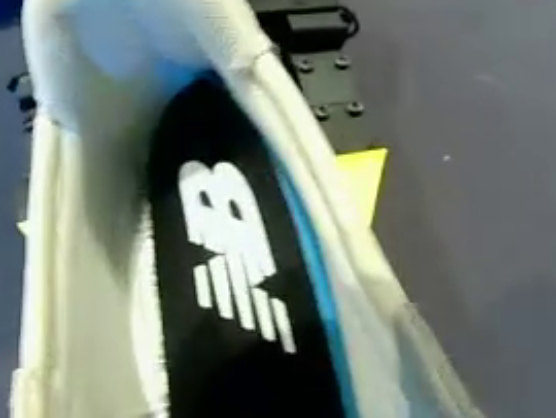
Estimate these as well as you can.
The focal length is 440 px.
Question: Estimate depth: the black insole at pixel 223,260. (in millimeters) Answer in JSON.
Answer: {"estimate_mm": 116}

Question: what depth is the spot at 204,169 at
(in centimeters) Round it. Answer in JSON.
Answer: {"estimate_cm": 12}

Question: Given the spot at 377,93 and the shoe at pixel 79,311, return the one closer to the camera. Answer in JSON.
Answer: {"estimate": "shoe at pixel 79,311"}

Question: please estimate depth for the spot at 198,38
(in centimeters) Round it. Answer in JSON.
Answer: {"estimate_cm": 8}

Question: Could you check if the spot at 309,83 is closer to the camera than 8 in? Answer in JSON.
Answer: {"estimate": true}

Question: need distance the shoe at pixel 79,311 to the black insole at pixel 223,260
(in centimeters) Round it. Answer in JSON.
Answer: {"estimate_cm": 4}

